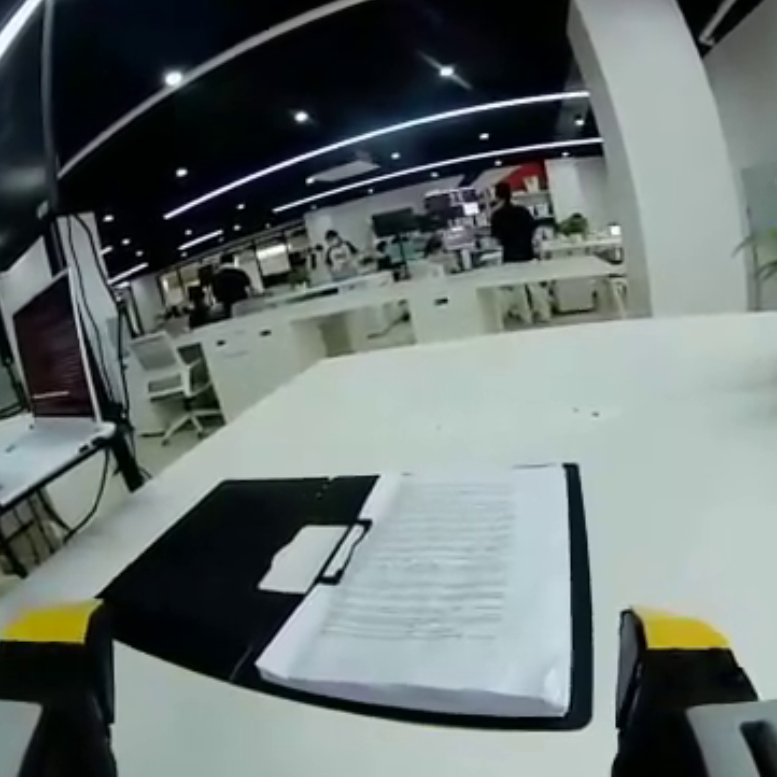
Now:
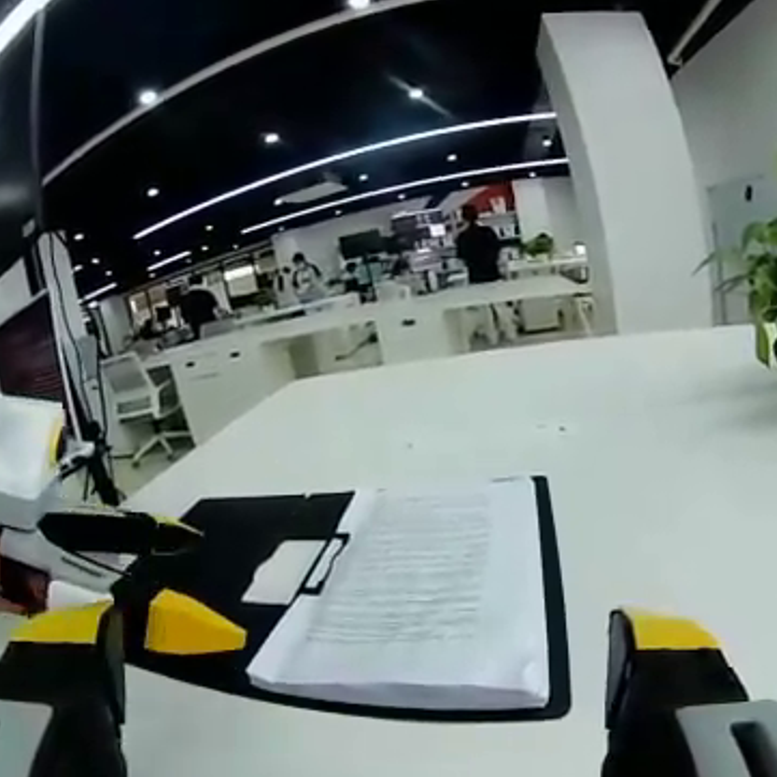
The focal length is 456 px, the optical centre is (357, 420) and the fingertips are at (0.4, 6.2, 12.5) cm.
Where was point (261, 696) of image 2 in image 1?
[272, 691]
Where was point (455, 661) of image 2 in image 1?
[473, 663]
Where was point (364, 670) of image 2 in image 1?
[379, 668]
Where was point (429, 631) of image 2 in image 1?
[448, 629]
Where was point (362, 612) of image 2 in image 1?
[380, 605]
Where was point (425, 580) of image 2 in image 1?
[446, 573]
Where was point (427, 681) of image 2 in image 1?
[443, 683]
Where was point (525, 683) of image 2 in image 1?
[546, 690]
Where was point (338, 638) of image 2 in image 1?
[354, 632]
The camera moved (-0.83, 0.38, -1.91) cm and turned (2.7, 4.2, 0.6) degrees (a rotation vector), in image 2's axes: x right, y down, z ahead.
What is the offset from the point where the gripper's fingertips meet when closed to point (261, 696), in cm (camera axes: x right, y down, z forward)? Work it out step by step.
In image 1: (272, 691)
Lens distortion: too large to triangulate
Estimated depth: about 28.7 cm
Right of the camera: about -7.1 cm
Down from the camera: about 20.4 cm
Offset = (right, down, depth) - fingertips = (-7.1, 20.4, 28.7) - (0.4, 6.2, 12.5) = (-7.5, 14.2, 16.2) cm
Would the fingertips close on that exact spot? no
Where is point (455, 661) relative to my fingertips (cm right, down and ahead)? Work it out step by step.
In image 1: (473, 663)
Lens distortion: large, but it has little effect on this depth
With the camera's turn undone = (473, 663) rotated by (-2.7, -4.2, -0.6) degrees = (443, 686)
Parallax in y = 686 - 661 = 25 px
Pixels from centre = 686 - 420 = 266 px
Depth = (focal length * move down - pixels from centre * move ahead) / parallax = (456 * 0.38 - 266 * (-1.91)) / 25 = (173.28 - (-508.06)) / 25 = 681.34 / 25 = 27.3 cm
Right of the camera: about 6.6 cm
Down from the camera: about 16.4 cm
Offset = (right, down, depth) - fingertips = (6.6, 16.4, 27.3) - (0.4, 6.2, 12.5) = (6.2, 10.2, 14.8) cm
Would the fingertips close on that exact spot? no
